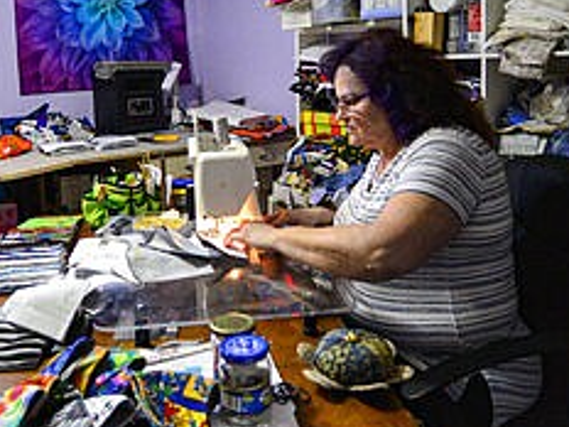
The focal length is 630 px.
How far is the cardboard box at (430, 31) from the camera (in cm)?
252.3
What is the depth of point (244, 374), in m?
0.93
